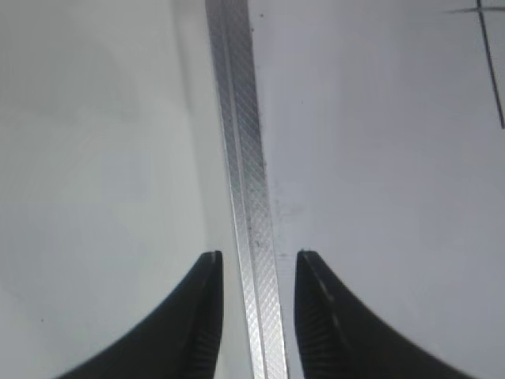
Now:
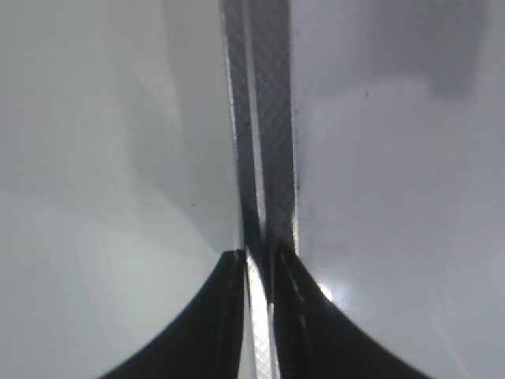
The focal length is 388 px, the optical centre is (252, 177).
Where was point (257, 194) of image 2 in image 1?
[240, 169]
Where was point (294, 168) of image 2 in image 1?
[262, 151]
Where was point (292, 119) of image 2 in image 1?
[259, 119]
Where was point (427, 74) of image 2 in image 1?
[340, 89]
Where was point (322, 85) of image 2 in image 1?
[276, 98]
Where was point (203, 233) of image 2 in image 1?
[205, 198]
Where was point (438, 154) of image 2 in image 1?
[354, 139]
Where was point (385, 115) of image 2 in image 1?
[317, 115]
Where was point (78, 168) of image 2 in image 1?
[126, 155]
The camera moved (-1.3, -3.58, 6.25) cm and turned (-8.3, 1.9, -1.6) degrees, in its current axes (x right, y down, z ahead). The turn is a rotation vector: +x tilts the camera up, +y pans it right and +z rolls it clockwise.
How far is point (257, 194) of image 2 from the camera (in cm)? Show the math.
Match in image 1: (240, 169)
Lens distortion: small
Corrected for the turn = (240, 169) rotated by (8.3, -1.9, 1.6) degrees = (228, 112)
Disparity in y = 112 − 194 = -82 px
Pixels from centre = 112 − 177 = -65 px
Depth = (focal length × move down − pixels from centre × move ahead) ÷ disparity = (388 × (-3.58) − (-65) × 6.25) ÷ (-82) = (-1389.04 − (-406.25)) ÷ (-82) = -982.79 ÷ (-82) = 12.0 cm
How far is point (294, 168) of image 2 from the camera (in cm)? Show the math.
Match in image 1: (262, 151)
Lens distortion: small
Corrected for the turn = (262, 151) rotated by (8.3, -1.9, 1.6) degrees = (251, 94)
Disparity in y = 94 − 168 = -74 px
Pixels from centre = 94 − 177 = -83 px
Depth = (focal length × move down − pixels from centre × move ahead) ÷ disparity = (388 × (-3.58) − (-83) × 6.25) ÷ (-74) = (-1389.04 − (-518.75)) ÷ (-74) = -870.29 ÷ (-74) = 11.8 cm
